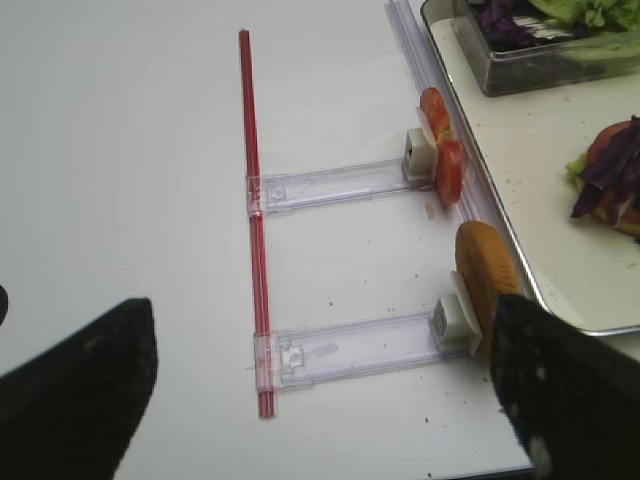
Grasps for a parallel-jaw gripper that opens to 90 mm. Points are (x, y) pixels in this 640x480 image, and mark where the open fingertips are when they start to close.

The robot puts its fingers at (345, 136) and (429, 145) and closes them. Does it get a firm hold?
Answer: No

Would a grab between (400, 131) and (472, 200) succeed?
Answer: Yes

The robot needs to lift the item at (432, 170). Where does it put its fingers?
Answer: [[396, 140], [470, 164]]

